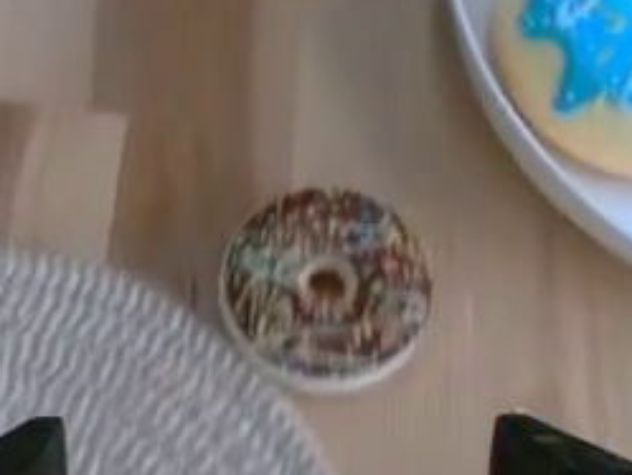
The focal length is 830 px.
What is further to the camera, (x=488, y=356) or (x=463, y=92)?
(x=463, y=92)

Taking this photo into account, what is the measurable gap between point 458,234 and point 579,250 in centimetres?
3.1

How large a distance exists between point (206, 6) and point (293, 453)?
128 mm

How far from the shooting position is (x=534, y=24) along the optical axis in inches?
8.44

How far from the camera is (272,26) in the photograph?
0.774 ft

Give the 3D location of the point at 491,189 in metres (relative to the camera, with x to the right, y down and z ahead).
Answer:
(0.045, -0.012, 0.225)

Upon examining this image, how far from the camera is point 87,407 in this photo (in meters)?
0.179

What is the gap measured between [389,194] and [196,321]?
0.062 metres

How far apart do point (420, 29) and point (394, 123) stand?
0.032m

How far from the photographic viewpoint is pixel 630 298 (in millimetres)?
218

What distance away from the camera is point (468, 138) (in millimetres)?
230

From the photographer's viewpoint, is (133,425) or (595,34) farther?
(595,34)

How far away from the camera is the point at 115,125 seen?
217mm

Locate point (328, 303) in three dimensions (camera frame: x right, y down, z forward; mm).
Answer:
(2, 15, 191)

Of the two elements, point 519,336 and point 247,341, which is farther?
point 519,336

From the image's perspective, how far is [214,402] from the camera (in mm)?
184

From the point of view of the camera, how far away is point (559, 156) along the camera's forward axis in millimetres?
218

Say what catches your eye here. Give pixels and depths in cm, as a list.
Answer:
- brown sprinkled donut [326,285]: 19.3 cm
